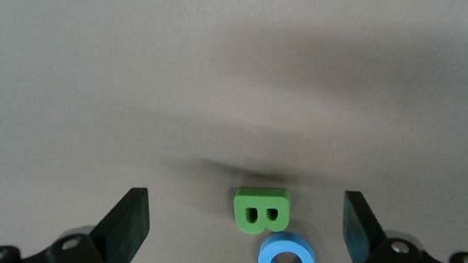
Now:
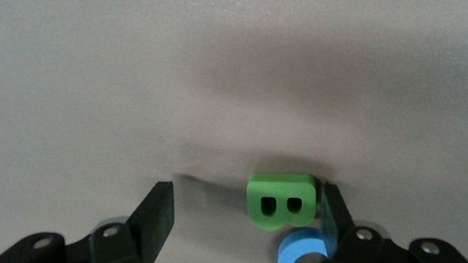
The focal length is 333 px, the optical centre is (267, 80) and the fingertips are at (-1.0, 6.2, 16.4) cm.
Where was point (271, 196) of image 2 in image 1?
[253, 207]
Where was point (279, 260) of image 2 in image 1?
[260, 256]
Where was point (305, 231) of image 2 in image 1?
[281, 235]
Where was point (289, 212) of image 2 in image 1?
[268, 220]
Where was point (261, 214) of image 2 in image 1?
[245, 221]
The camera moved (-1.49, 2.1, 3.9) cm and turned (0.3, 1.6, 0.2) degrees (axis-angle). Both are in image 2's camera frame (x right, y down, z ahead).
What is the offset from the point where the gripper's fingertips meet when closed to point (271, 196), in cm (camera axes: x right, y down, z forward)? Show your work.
Match in image 1: (253, 207)
Lens distortion: small
With the camera's turn undone = (253, 207) rotated by (-0.3, -1.6, -0.2) degrees = (244, 209)
Parallax in x = 244 − 271 = -27 px
Pixels from centre = 244 − 267 = -23 px
Depth = (focal length × move right − pixels from centre × move ahead) / parallax = (333 × (-1.49) − (-23) × 3.9) / (-27) = (-496.17 − (-89.7)) / (-27) = -406.47 / (-27) = 15.1 cm
Right of the camera = (x − centre x) × depth / focal length = (271 − 267) × 15.1 / 333 = 0.2 cm
Down from the camera = (y − centre y) × depth / focal length = (196 − 80) × 15.1 / 333 = 5.3 cm
Offset = (right, down, depth) − fingertips = (0.2, 5.3, 15.1) − (-1.0, 6.2, 16.4) = (1.2, -0.9, -1.3) cm
Between the fingers? maybe
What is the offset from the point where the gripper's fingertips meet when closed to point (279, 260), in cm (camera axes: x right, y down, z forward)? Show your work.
Match in image 1: (260, 256)
Lens distortion: small
With the camera's turn undone = (260, 256) rotated by (-0.3, -1.6, -0.2) degrees = (251, 258)
Parallax in x = 251 − 279 = -28 px
Pixels from centre = 251 − 267 = -16 px
Depth = (focal length × move right − pixels from centre × move ahead) / parallax = (333 × (-1.49) − (-16) × 3.9) / (-28) = (-496.17 − (-62.4)) / (-28) = -433.77 / (-28) = 15.5 cm
Right of the camera = (x − centre x) × depth / focal length = (279 − 267) × 15.5 / 333 = 0.6 cm
Down from the camera = (y − centre y) × depth / focal length = (260 − 80) × 15.5 / 333 = 8.4 cm
Offset = (right, down, depth) − fingertips = (0.6, 8.4, 15.5) − (-1.0, 6.2, 16.4) = (1.6, 2.2, -0.9) cm
Between the fingers? no
